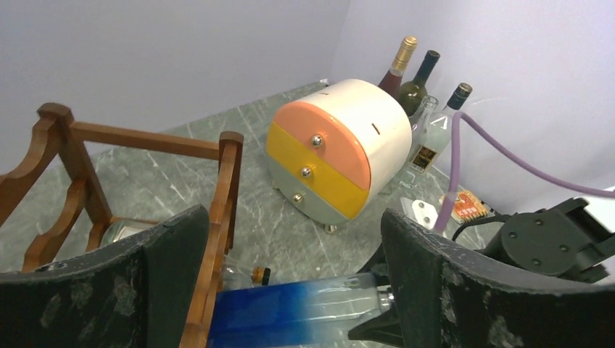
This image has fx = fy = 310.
Q1. Give the depth of the wine rack at pixel (x=225, y=191) relative to the camera.
A1. 14.3 inches

Q2. Can you measure the blue wine bottle at pixel (x=290, y=310) to the point at (x=108, y=64)?
A2. 21.2 inches

Q3. Estimate depth: the point at (x=433, y=102).
A3. 23.7 inches

Q4. depth from camera for the point at (x=197, y=225)
A4. 5.2 inches

Q5. depth of the point at (x=108, y=64)
A5. 22.4 inches

Q6. Give me the depth of the blue wine bottle at pixel (x=290, y=310).
A6. 15.0 inches

Q7. The point at (x=130, y=90) is how far from the camera?
A7. 24.8 inches

